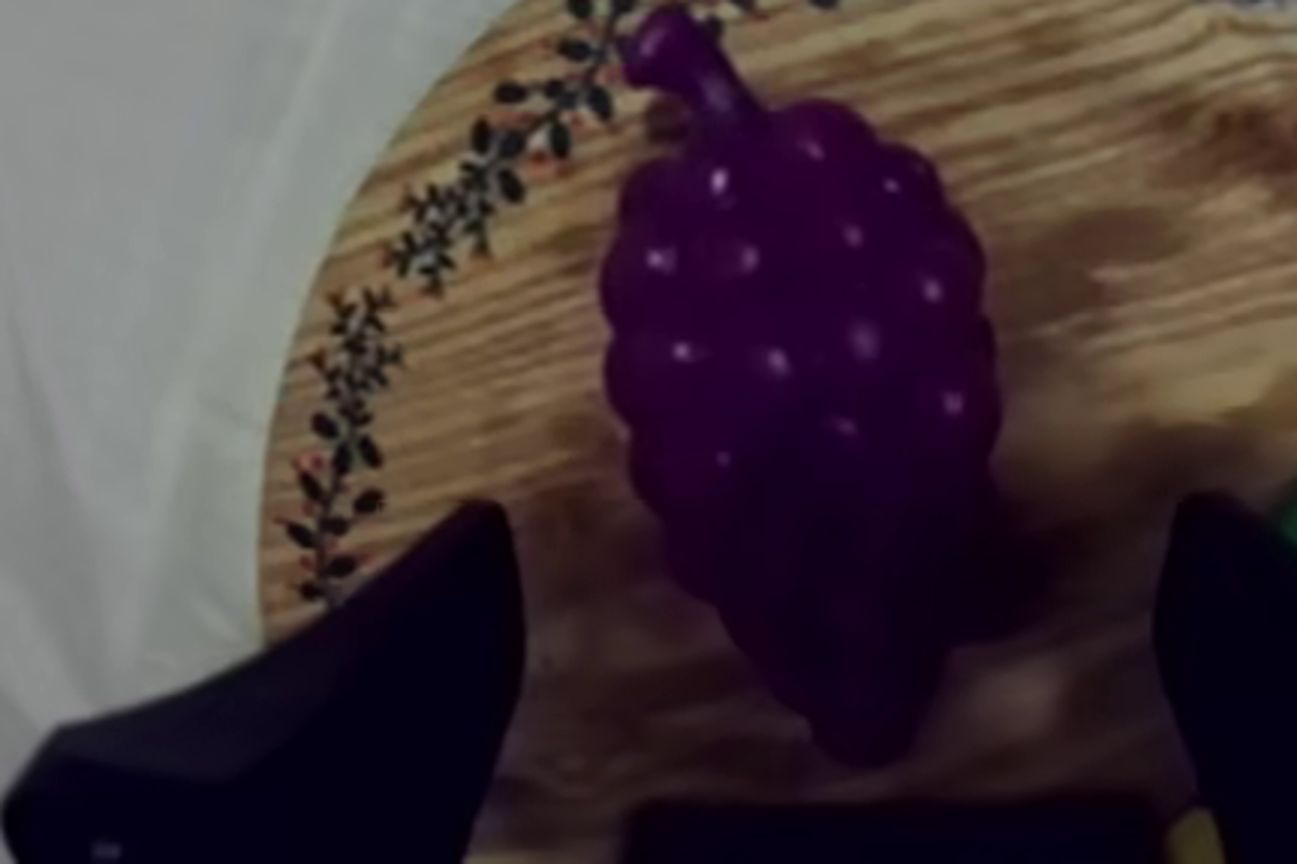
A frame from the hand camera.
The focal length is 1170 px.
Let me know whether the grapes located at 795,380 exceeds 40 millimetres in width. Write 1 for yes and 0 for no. 1
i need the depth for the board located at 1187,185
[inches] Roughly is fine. Depth: 9 inches.
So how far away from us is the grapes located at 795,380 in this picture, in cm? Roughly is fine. That's 18 centimetres.
